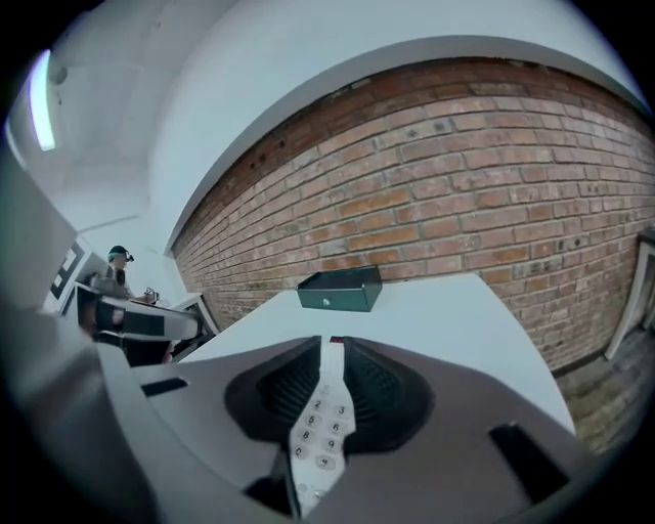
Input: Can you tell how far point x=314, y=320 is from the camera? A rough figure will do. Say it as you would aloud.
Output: four hundred twenty-one millimetres
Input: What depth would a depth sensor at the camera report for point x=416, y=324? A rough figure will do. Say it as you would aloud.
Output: two hundred eighty-eight millimetres
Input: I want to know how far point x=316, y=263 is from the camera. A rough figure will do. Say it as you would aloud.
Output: six hundred twenty-one millimetres
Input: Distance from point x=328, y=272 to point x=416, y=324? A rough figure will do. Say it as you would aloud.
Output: three hundred sixty-nine millimetres
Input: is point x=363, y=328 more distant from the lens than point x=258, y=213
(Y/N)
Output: N
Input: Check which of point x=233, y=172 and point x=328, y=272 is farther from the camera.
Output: point x=233, y=172
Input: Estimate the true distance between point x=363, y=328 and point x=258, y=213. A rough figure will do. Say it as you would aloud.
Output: six hundred sixty-nine millimetres
